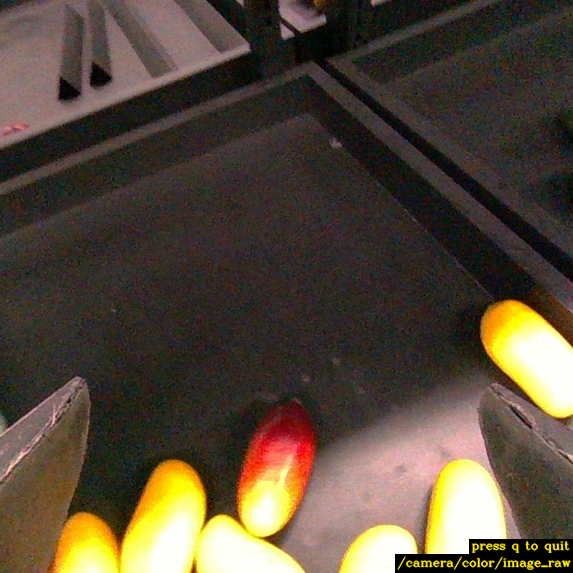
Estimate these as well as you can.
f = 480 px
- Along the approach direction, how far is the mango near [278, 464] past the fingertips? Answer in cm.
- 20.2 cm.
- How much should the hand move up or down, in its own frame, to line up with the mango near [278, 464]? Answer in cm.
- 26.2 cm down.
